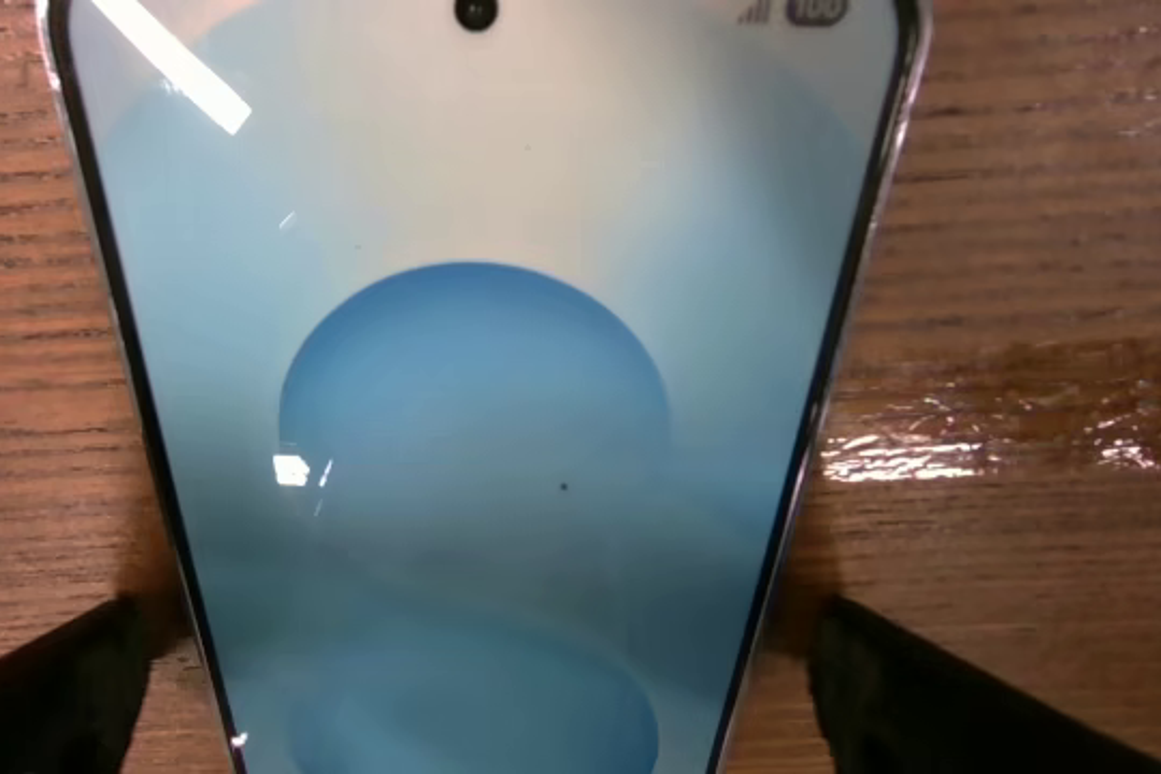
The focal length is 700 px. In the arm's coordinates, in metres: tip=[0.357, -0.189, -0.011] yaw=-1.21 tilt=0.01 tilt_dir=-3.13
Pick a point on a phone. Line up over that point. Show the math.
Phone: at (482, 218)
Going straight down, the gripper lands at: (481, 635)
Gap right in the image ≈ -0.001 m
Gap up in the image ≈ 0.058 m
Image right, in the arm's axes = (cos(yaw), sin(yaw)) = (cos(-1.21), sin(-1.21)) = (0.353, -0.936)
Image up, in the arm's axes = (-sin(yaw), cos(yaw)) = (0.936, 0.353)
Move = gap right × image right + gap up × image up = -0.001 × (0.353, -0.936) + 0.058 × (0.936, 0.353) = (0.054, 0.021) m
Target = tip + move = (0.357, -0.189) + (0.054, 0.021) = (0.411, -0.168) m
Length of the move = √(0.054² + 0.021²) = 0.058 m
Lined up before the move (within 0.02 m)? 0.058 ≥ 0.02, so no
